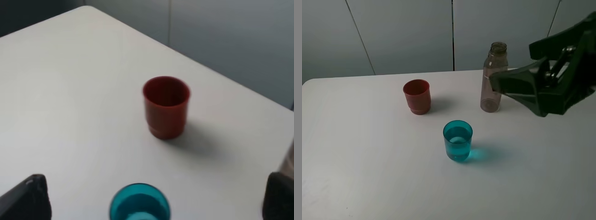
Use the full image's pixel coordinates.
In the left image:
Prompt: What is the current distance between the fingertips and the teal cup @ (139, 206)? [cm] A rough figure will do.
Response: 26

